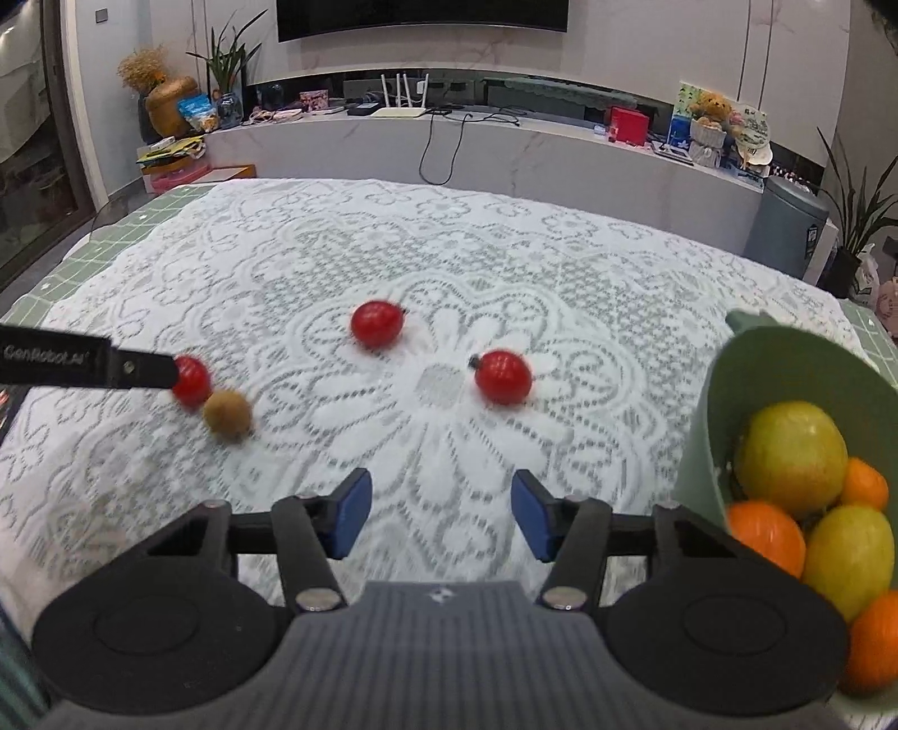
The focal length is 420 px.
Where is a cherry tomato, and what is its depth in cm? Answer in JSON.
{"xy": [503, 378], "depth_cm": 22.2}
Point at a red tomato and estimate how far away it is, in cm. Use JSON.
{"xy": [191, 388], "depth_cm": 22.0}
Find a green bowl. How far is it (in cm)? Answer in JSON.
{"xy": [771, 363], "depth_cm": 16.7}
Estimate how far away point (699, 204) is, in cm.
119.0
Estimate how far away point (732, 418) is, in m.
0.176
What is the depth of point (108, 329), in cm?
28.7
